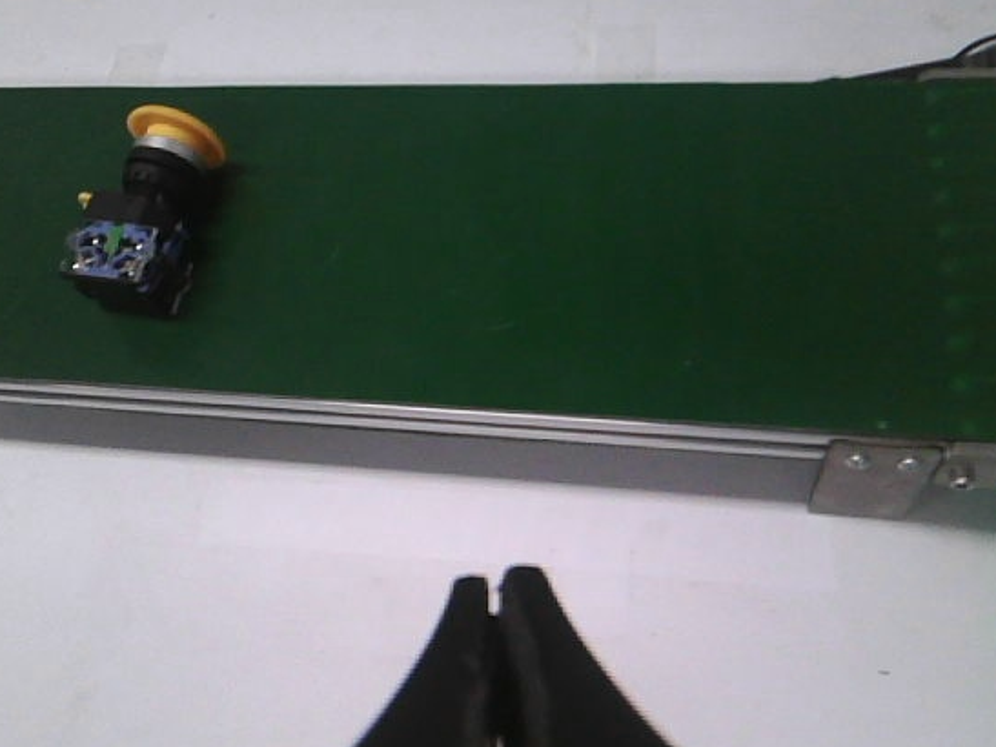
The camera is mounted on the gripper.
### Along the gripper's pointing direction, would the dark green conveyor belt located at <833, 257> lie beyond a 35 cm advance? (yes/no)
No.

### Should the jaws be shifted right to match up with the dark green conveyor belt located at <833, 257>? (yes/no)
Yes.

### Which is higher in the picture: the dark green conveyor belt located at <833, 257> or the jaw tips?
The dark green conveyor belt located at <833, 257>.

